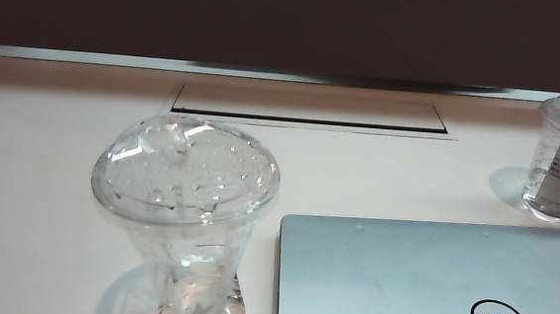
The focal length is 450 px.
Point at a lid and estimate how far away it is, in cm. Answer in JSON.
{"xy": [177, 168], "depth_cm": 22.3}
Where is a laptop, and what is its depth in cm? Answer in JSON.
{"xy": [509, 308], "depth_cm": 34.2}
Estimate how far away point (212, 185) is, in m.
0.220
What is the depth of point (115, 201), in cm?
20.4
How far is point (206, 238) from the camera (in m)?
0.208
